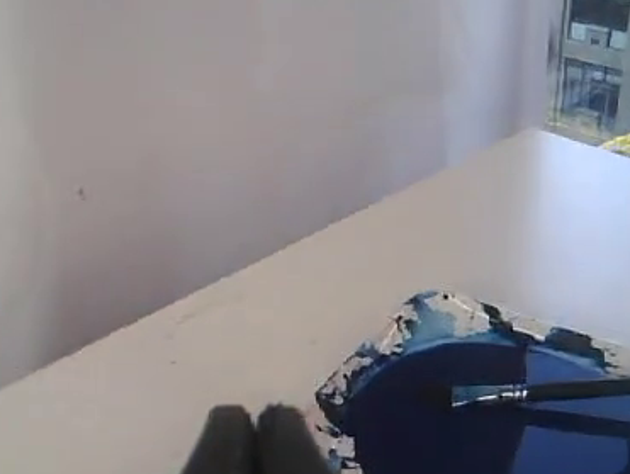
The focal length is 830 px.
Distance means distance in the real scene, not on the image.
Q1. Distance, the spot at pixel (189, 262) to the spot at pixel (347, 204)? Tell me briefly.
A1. Roughly 21.4 cm.

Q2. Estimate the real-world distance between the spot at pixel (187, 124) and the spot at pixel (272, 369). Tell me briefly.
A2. approx 25.3 cm

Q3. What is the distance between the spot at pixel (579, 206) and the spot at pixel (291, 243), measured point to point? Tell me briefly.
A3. Roughly 29.1 cm.

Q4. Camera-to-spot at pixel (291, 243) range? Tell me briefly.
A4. Roughly 90.2 cm from the viewpoint.

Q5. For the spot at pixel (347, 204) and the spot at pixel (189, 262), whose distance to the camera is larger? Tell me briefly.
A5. The spot at pixel (347, 204) is farther.

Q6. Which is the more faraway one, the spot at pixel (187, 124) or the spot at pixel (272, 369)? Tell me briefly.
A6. The spot at pixel (187, 124) is the more distant one.

